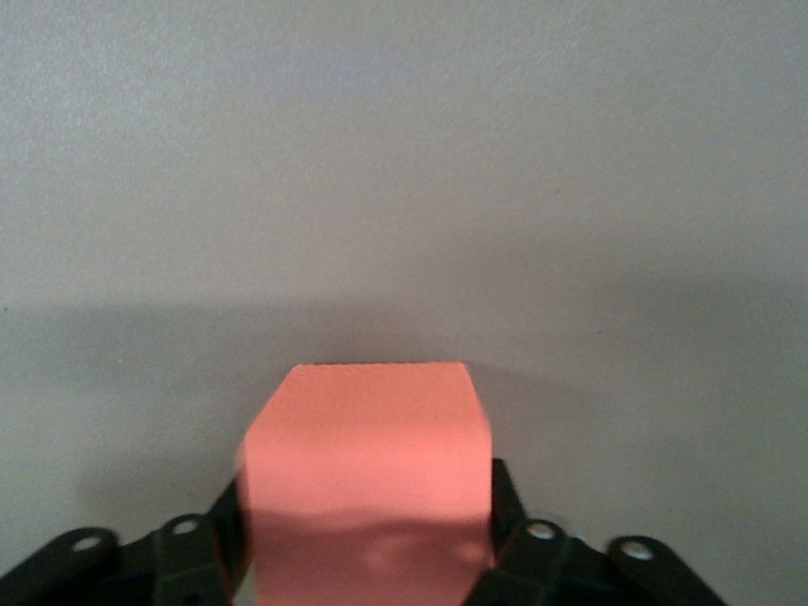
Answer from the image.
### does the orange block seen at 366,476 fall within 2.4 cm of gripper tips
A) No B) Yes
A) No

